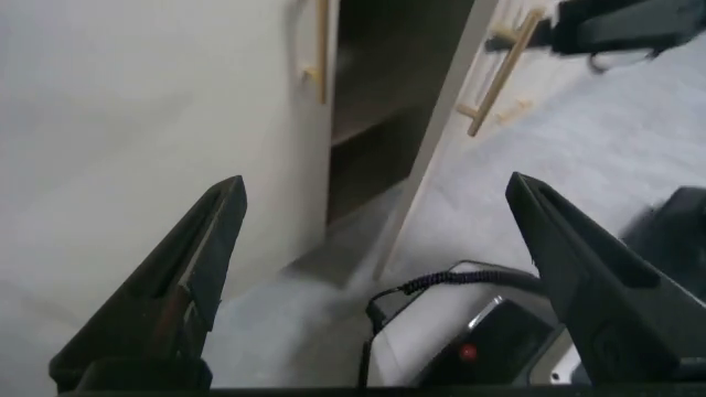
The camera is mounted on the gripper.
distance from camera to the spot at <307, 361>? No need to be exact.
75 centimetres

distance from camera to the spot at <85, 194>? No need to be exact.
38 centimetres

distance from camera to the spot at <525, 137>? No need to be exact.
117 centimetres

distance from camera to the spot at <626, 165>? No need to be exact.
121 centimetres

